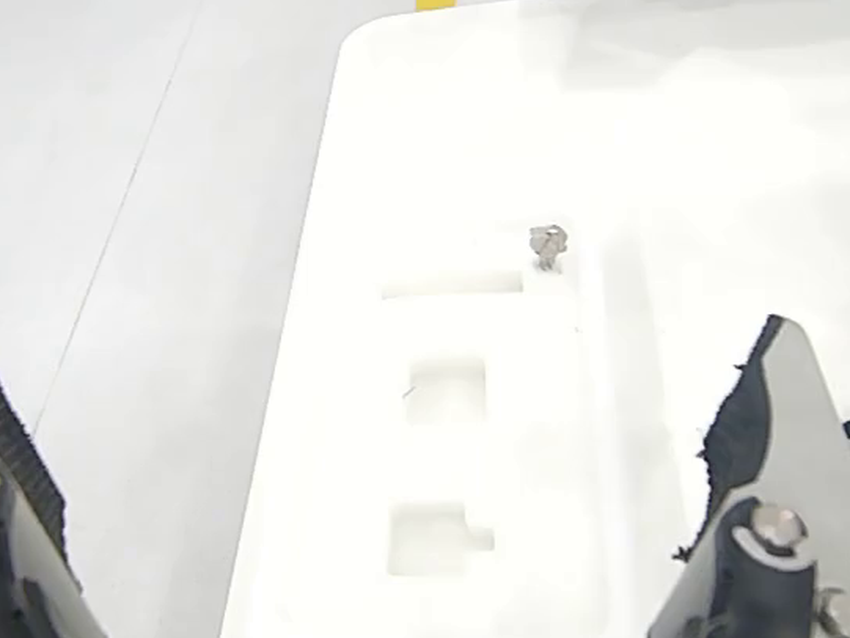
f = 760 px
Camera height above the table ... 42.6 centimeters
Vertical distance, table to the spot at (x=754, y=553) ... 33.6 centimeters
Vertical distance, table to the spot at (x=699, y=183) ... 0.0 centimeters
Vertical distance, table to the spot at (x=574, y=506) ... 3.1 centimeters
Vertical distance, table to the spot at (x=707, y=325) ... 0.0 centimeters
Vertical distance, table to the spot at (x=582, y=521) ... 3.0 centimeters
